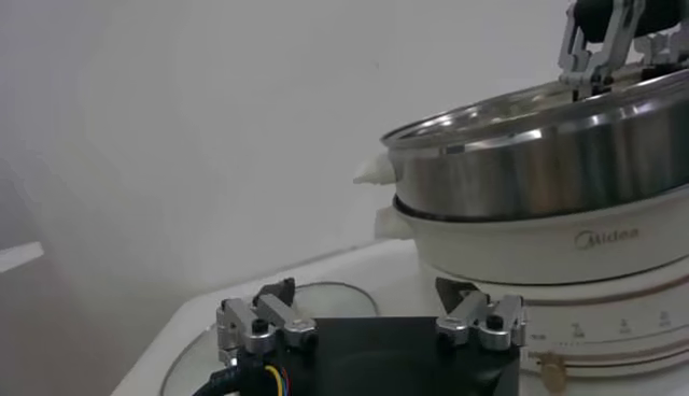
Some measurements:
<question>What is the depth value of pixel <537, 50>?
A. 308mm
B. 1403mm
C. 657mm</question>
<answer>C. 657mm</answer>
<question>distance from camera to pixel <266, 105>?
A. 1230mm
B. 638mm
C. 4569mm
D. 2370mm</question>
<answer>B. 638mm</answer>
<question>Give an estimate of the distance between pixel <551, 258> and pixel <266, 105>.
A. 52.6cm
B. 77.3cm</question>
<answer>A. 52.6cm</answer>
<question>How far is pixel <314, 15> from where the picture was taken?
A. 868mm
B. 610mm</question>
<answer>B. 610mm</answer>
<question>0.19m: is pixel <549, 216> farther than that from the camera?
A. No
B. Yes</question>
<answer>B. Yes</answer>
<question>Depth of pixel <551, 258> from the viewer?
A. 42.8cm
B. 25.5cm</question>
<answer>B. 25.5cm</answer>
